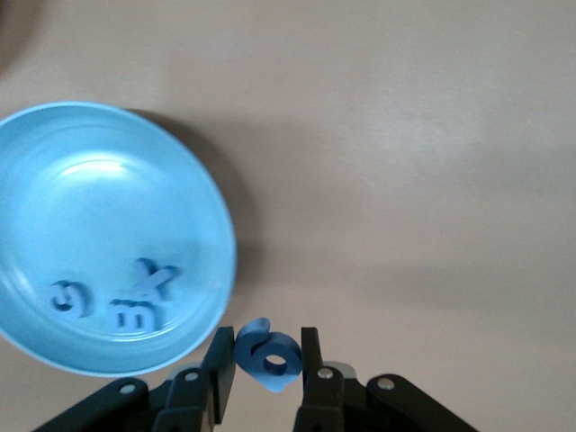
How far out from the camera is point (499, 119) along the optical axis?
0.239 meters

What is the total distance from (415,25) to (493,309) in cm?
21.7

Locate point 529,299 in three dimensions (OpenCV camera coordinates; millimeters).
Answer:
(187, 64, 269)

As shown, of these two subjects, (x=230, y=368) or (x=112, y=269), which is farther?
(x=112, y=269)

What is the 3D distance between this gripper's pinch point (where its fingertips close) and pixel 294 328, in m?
0.120

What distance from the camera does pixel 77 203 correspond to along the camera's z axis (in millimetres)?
255

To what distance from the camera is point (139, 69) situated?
238mm

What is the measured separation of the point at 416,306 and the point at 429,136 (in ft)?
0.427

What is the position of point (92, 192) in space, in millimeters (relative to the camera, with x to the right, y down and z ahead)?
(-145, -18, 253)

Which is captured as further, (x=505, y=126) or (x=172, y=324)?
(x=172, y=324)

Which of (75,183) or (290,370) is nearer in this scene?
(290,370)

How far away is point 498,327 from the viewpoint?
27.5 cm

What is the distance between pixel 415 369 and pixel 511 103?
215 millimetres

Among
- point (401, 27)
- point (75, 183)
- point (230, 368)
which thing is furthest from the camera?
point (75, 183)

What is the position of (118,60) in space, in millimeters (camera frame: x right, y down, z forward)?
(-118, -108, 237)

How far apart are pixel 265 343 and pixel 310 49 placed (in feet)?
0.618

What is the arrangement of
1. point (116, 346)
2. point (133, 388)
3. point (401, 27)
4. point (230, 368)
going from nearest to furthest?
1. point (133, 388)
2. point (230, 368)
3. point (401, 27)
4. point (116, 346)

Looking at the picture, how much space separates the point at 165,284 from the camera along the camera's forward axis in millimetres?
268

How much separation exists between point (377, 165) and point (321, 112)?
5.4 cm

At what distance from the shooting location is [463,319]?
27.4 centimetres

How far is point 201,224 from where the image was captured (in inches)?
9.83

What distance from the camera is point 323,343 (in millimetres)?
281

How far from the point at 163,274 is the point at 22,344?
0.118m

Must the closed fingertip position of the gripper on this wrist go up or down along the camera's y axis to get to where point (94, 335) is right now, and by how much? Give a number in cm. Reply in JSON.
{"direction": "down", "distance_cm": 3.4}

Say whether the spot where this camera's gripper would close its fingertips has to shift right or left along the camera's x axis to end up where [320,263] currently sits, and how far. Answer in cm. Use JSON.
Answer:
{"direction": "right", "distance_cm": 3.4}

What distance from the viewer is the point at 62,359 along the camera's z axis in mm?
264

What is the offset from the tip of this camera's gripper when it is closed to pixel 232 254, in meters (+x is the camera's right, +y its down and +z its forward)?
(-0.028, -0.035, 0.072)
